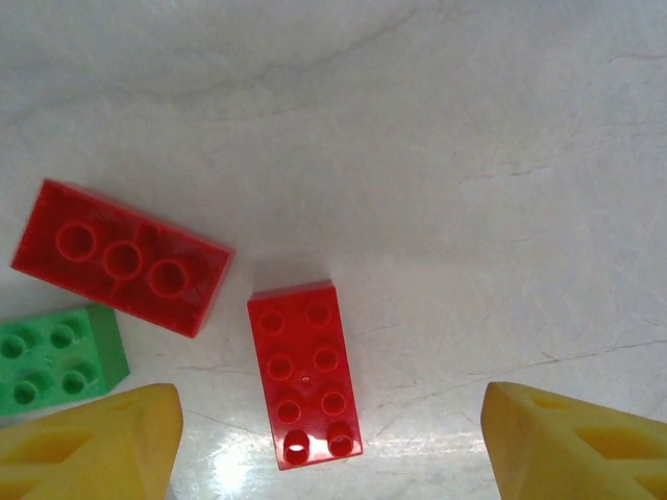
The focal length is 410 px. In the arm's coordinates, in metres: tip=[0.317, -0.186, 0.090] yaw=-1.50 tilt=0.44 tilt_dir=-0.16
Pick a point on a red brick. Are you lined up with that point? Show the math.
Red brick: pixel (304, 373)
Where the gripper would land: (314, 346)
Offset right in the image ≈ -0.004 m
Offset up in the image ≈ -0.010 m
Image right, in the arm's axes = (cos(yaw), sin(yaw)) = (cos(-1.50), sin(-1.50)) = (0.071, -0.997)
Image up, in the arm's axes = (-sin(yaw), cos(yaw)) = (0.997, 0.071)
Move = offset right × image right + offset up × image up = -0.004 × (0.071, -0.997) + (-0.010) × (0.997, 0.071) = (-0.010, 0.003) m
Target = tip + move = (0.317, -0.186) + (-0.010, 0.003) = (0.307, -0.183) m
Distance to move = √((-0.010)² + 0.003²) = 0.010 m
Lined up (within 0.02 m)? 0.010 < 0.02, so yes
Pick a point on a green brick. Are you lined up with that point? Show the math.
Green brick: pixel (57, 359)
Where the gripper would land: (314, 346)
Offset right in the image ≈ -0.087 m
Offset up in the image ≈ -0.003 m
Image right, in the arm's axes = (cos(yaw), sin(yaw)) = (cos(-1.50), sin(-1.50)) = (0.071, -0.997)
Image up, in the arm's axes = (-sin(yaw), cos(yaw)) = (0.997, 0.071)
Move = offset right × image right + offset up × image up = -0.087 × (0.071, -0.997) + (-0.003) × (0.997, 0.071) = (-0.009, 0.087) m
Target = tip + move = (0.317, -0.186) + (-0.009, 0.087) = (0.308, -0.099) m
Distance to move = √((-0.009)² + 0.087²) = 0.087 m
Lined up (within 0.02 m)? 0.087 ≥ 0.02, so no
